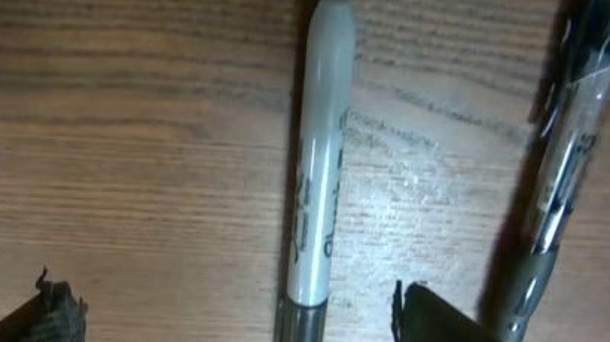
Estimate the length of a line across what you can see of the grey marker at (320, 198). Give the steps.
Physical size ≈ 1.0 cm
Endpoints: (296, 196), (336, 200)
Apparent size = √((336 - 296)² + (200 - 196)²) = 40 px
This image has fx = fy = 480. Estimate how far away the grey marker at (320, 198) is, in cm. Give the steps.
Depth = focal length · physical size / apparent size = 480 · 1.0 / 40 = 12.0 cm
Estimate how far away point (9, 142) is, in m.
0.130
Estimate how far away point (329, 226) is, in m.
0.131
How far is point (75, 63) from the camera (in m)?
0.120
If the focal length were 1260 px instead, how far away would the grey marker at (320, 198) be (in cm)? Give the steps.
Depth = focal length · physical size / apparent size = 1260 · 1.0 / 40 = 31.5 cm
